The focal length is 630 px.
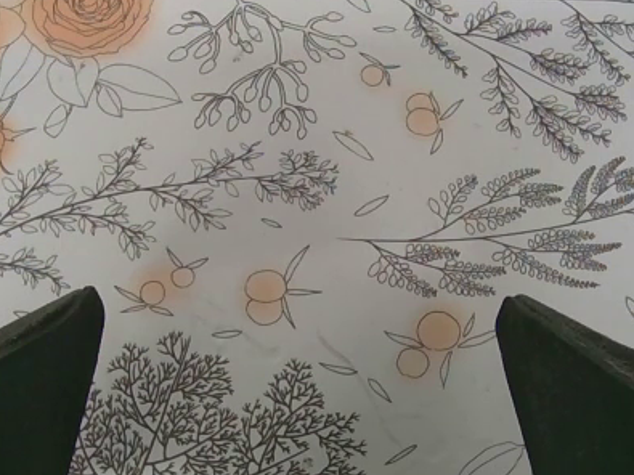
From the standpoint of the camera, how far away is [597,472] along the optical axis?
101 millimetres

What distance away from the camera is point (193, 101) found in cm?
18.3

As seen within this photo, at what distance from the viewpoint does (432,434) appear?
0.164m

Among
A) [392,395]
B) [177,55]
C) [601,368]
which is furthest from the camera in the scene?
[177,55]

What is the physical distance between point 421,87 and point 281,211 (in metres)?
0.056

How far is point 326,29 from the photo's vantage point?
0.190 m

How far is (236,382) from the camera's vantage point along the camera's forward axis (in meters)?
0.165

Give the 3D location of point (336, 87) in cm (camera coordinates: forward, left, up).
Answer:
(18.5, -0.6, 4.4)

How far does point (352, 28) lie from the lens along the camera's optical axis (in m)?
0.190

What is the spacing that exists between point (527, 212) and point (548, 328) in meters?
0.064

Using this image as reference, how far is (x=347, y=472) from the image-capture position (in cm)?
16.1

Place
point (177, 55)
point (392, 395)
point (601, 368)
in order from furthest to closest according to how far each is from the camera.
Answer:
point (177, 55) > point (392, 395) > point (601, 368)

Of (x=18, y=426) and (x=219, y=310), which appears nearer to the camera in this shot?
(x=18, y=426)

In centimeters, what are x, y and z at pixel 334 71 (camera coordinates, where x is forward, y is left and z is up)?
(18.7, -0.5, 4.9)

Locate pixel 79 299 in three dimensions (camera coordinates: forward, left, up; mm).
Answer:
(139, 53, -14)

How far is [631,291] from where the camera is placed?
174 mm

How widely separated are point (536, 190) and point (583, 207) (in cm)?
1.4

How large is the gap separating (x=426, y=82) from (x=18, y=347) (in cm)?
13.2

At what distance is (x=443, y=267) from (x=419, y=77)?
57 mm

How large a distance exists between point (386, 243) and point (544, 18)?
0.287 feet

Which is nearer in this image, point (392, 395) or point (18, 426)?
point (18, 426)

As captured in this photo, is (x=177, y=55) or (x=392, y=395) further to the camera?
(x=177, y=55)

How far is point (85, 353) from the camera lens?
0.458ft
